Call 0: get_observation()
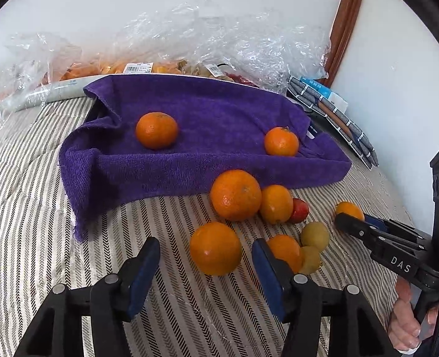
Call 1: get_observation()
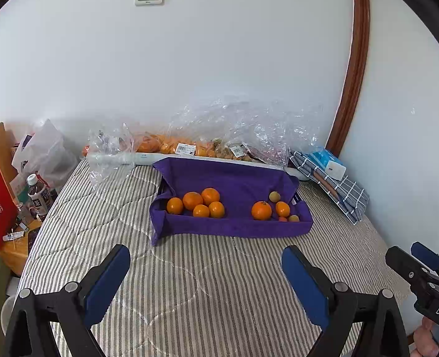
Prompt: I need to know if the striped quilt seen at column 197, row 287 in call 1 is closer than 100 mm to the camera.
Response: No

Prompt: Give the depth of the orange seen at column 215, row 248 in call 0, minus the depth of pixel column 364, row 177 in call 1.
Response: -502 mm

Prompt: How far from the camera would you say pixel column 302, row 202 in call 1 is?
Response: 422 mm

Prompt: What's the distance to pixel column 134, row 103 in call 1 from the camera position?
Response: 532 mm

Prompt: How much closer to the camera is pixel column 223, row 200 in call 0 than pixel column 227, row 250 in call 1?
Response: 188 mm

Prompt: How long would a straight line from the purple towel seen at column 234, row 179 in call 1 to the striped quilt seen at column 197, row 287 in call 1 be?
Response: 296 mm

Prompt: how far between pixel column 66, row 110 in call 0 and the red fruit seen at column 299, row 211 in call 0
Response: 325 mm

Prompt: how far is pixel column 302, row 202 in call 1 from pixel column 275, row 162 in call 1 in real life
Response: 165 mm

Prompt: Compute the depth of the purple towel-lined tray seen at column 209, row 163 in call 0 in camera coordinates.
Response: 141 mm

